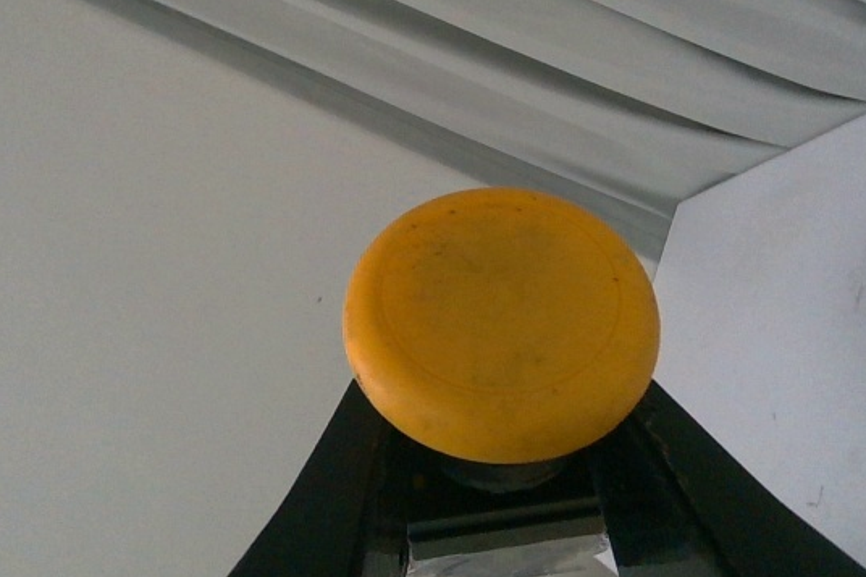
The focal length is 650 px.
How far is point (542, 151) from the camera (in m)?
0.839
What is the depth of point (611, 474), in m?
0.071
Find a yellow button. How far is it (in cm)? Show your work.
Location: (501, 322)
Edges: (395, 220), (606, 432)
Apparent span = √((606 - 395)² + (432 - 220)²) = 299 px
Actual span ≈ 3.3 cm
Depth = focal length · actual span / apparent span = 650 · 3.3 / 299 = 7.2 cm
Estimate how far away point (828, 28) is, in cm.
48.6
